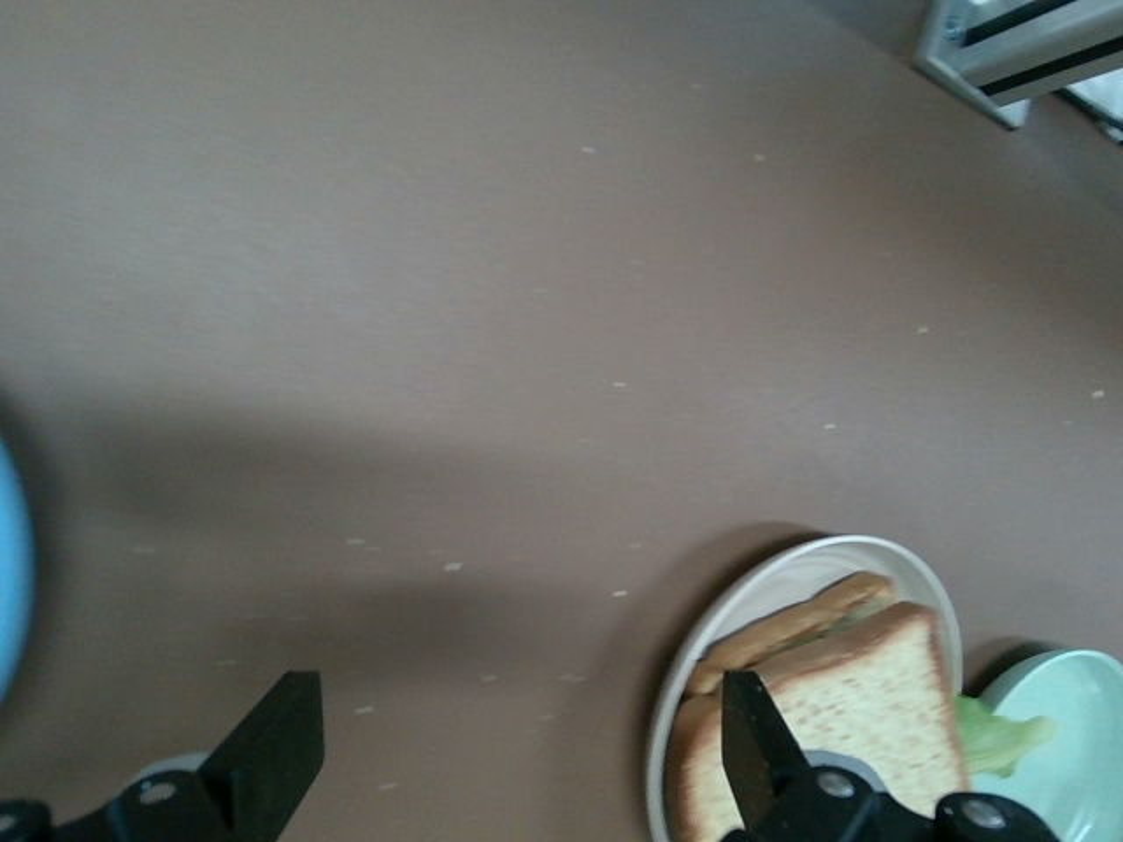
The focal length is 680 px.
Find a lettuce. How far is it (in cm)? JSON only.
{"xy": [995, 741], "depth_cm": 35.3}
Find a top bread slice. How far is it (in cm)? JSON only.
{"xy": [860, 595], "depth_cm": 34.2}
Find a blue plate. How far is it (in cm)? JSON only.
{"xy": [18, 556], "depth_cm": 19.0}
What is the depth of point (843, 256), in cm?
34.4
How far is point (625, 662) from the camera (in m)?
0.32
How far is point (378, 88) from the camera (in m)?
0.24
